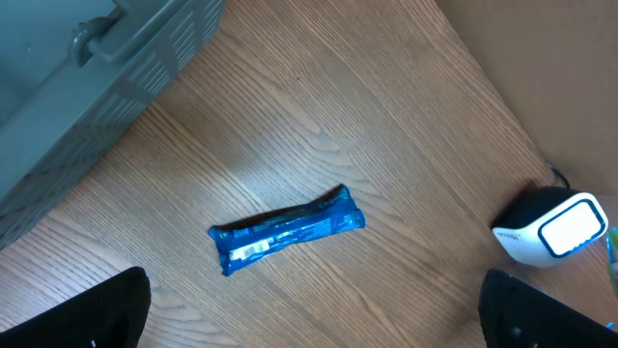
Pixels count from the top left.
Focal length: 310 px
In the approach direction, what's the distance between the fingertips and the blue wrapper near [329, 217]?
10.5 inches
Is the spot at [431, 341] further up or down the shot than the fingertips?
down
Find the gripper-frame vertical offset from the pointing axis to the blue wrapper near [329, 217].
down 6.0 inches
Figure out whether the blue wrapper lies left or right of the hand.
right
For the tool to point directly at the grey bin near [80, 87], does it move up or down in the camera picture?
up
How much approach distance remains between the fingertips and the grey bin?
3.7 inches
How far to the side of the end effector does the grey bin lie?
left 4.7 inches
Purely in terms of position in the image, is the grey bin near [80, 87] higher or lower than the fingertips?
higher
